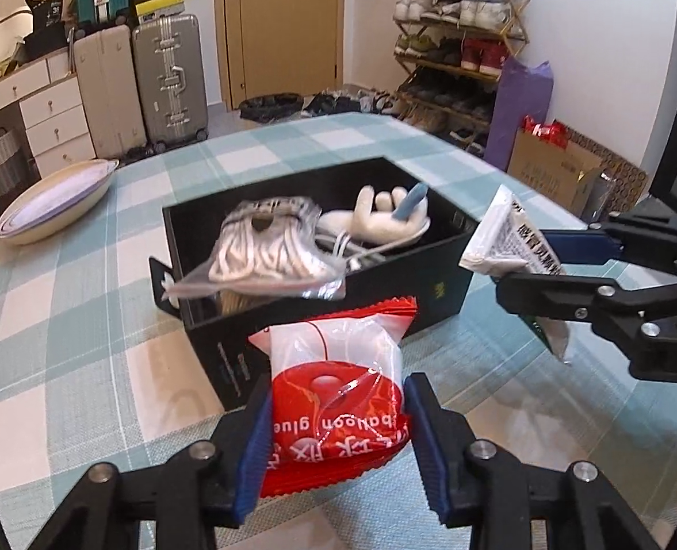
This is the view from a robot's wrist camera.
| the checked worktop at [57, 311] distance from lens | 23.8 cm. |
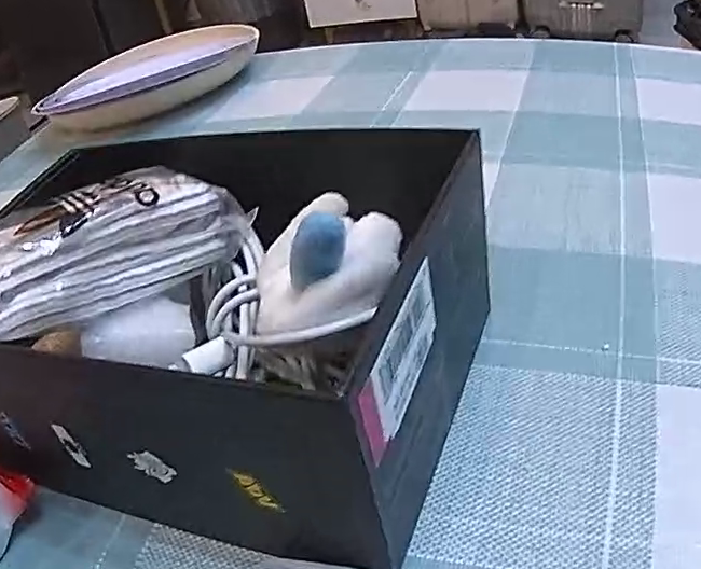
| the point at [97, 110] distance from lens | 47.1 cm. |
